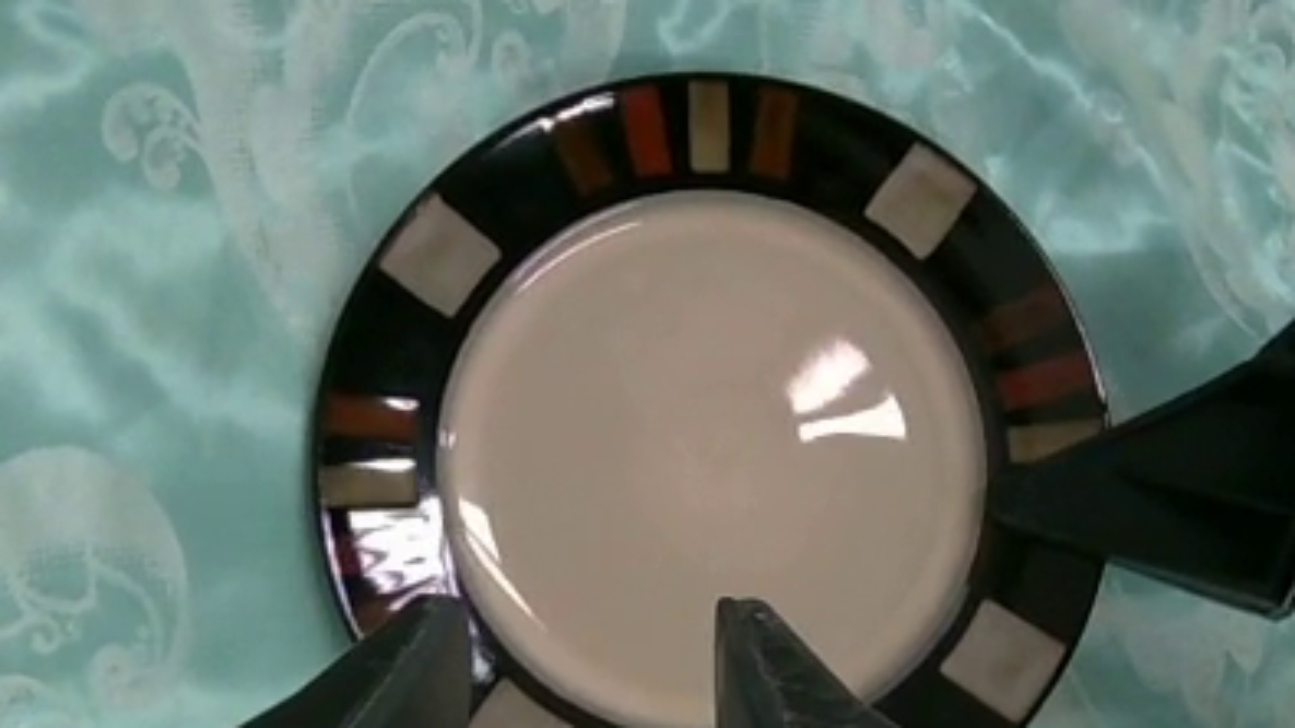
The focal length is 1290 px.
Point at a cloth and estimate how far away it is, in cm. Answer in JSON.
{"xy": [24, 100], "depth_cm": 33.6}
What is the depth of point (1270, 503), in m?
0.337
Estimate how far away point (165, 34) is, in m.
0.348
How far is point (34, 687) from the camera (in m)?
0.327
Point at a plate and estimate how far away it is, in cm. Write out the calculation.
Pixel: (703, 339)
Edge pixels: (340, 597), (1076, 317)
Size in pixels = √((1076 − 340)² + (597 − 317)²) = 787 px
True size ≈ 22.8 cm
Distance = focal length × true size / size in pixels = 1290 × 22.8 / 787 = 37.4 cm
